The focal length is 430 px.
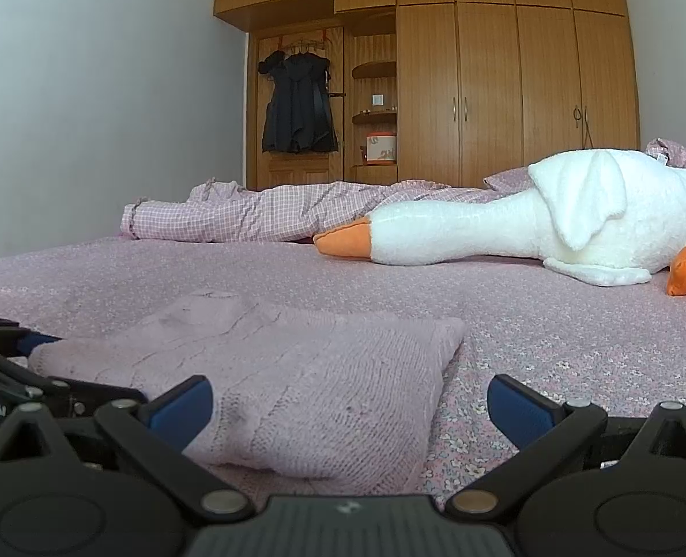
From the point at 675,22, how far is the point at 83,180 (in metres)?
3.47

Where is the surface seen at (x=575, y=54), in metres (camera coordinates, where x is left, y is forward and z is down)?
(-1.527, 2.246, -1.487)

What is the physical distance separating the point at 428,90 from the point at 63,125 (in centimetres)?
231.6

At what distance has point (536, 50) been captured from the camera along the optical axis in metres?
2.33

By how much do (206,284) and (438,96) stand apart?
2504 mm

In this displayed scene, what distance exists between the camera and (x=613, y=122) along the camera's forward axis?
2263mm

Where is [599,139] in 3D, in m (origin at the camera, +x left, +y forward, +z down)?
(-1.663, 2.327, -0.913)

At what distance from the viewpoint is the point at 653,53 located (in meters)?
1.80

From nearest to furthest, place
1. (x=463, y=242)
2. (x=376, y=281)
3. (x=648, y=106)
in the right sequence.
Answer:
(x=376, y=281) → (x=463, y=242) → (x=648, y=106)

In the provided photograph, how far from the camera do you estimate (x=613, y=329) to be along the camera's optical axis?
1.254 feet

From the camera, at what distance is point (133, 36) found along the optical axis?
2.30 meters

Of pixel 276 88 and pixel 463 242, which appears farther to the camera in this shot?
pixel 276 88

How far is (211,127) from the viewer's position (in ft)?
10.86

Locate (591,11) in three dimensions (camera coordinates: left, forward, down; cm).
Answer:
(-167.0, 212.0, -181.5)

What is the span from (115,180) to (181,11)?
57.90 inches

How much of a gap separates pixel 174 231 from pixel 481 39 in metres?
2.41

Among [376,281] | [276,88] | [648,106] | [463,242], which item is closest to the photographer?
[376,281]

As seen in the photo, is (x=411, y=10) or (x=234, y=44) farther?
(x=234, y=44)

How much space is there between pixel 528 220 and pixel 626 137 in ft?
7.39

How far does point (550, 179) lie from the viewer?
75.9 centimetres

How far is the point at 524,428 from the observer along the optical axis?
0.330 ft

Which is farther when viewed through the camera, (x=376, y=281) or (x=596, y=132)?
(x=596, y=132)

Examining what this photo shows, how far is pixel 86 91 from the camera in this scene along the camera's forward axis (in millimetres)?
2065
